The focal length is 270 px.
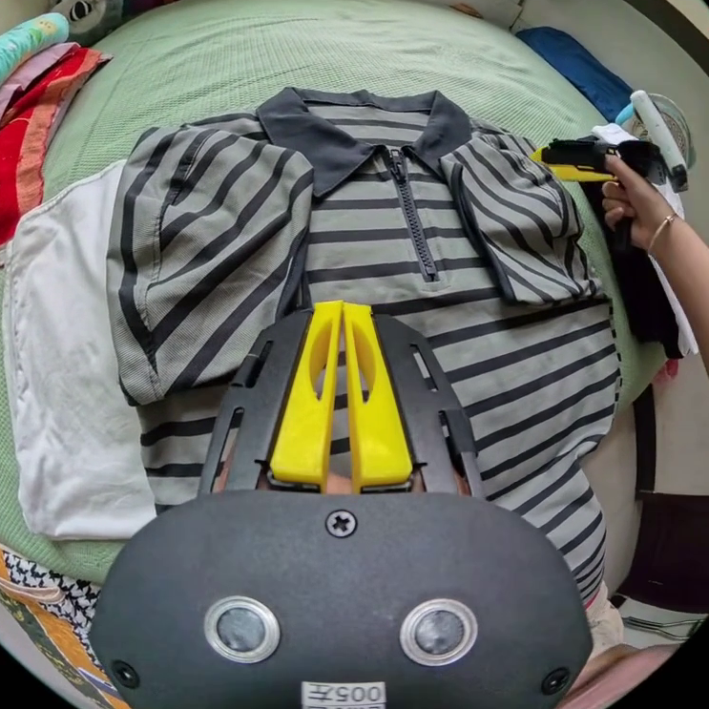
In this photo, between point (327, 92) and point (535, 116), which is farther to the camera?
point (535, 116)

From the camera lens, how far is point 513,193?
10.30 inches

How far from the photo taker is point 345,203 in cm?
22.9

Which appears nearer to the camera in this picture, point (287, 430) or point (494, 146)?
point (287, 430)

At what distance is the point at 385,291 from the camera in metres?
0.23

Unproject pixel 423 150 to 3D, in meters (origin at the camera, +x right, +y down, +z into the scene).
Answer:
(0.084, -0.238, 0.251)

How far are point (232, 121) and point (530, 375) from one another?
17.24 inches

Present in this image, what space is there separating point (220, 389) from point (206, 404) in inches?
0.68

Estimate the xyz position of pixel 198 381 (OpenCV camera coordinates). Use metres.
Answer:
(-0.111, 0.021, 0.171)

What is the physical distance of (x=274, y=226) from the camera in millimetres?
204

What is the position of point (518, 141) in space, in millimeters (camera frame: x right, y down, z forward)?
(267, -326, 289)

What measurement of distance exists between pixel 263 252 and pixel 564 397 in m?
0.35

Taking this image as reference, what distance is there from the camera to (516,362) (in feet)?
0.81

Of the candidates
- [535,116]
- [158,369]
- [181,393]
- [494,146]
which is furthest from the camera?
[535,116]

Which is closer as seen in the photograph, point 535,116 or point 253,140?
point 253,140

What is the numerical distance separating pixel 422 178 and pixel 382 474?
30.0 centimetres

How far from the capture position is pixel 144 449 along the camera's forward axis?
17.8cm

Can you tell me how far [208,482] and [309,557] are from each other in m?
0.04

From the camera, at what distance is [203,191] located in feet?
0.63

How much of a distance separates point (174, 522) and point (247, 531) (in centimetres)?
1.8

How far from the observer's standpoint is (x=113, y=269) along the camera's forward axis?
0.15m

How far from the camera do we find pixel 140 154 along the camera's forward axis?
6.22 inches

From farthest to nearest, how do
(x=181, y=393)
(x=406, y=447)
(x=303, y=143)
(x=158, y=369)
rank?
(x=303, y=143) → (x=181, y=393) → (x=158, y=369) → (x=406, y=447)
